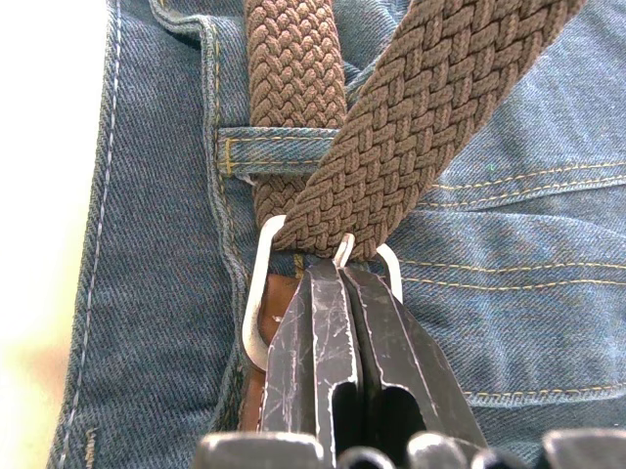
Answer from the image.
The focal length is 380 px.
<question>Is pixel (144, 284) less than 8 centimetres from the camera? Write 1 for yes and 0 for no.</question>
<answer>0</answer>
<question>whether pixel (370, 309) is farther from the viewer than pixel (139, 139)
Write 1 for yes and 0 for no.</question>
<answer>0</answer>
<question>What distance separates pixel (144, 284) from pixel (403, 269)?</question>
<answer>About 7.4 centimetres.</answer>
<question>Let me know the depth of pixel (403, 269).</question>
<answer>About 11.6 centimetres.</answer>
